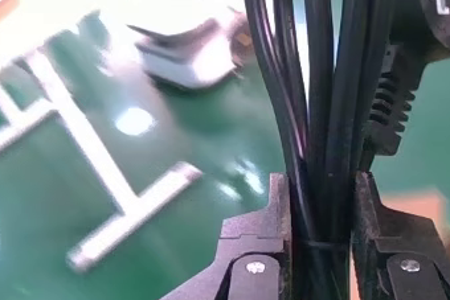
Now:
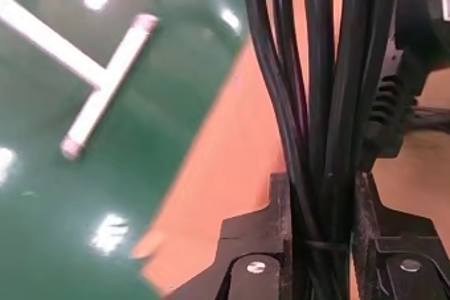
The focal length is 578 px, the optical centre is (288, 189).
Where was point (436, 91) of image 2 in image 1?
out of view
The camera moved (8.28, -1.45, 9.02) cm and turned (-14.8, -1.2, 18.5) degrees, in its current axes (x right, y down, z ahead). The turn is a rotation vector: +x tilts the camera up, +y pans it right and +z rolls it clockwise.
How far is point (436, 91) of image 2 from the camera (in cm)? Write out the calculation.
Match in image 1: out of view, so can't triangulate
Estimated depth ~ 39.9 cm
